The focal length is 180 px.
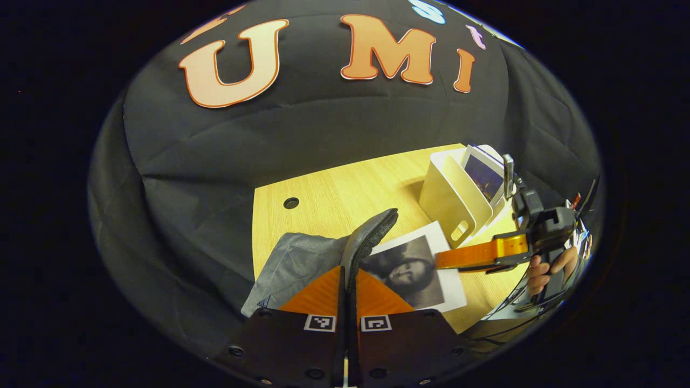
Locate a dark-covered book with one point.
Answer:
[482,175]

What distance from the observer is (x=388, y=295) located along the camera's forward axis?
0.09m

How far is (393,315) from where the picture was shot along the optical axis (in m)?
0.06

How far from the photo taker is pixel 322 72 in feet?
1.34

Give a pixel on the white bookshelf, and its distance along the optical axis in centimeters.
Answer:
(450,199), 40.2 centimeters

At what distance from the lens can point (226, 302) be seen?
472 mm

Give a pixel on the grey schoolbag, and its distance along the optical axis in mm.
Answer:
(296, 264), 416 mm

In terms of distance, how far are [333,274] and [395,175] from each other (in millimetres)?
648

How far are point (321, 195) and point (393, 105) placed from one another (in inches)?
20.25

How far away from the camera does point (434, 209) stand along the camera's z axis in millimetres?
493

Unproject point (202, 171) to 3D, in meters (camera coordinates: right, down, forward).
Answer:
(-0.558, -0.116, 0.505)

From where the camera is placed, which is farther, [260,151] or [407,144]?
[407,144]

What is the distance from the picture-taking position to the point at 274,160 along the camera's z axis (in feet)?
2.03

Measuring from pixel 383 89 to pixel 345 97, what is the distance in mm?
161

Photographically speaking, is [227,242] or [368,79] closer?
[368,79]

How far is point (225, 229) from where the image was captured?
638 millimetres

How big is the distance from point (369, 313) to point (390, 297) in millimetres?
20

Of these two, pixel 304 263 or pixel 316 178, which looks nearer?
pixel 304 263

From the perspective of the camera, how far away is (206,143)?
437 mm

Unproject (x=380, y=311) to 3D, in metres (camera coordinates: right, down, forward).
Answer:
(0.020, 0.070, 0.073)
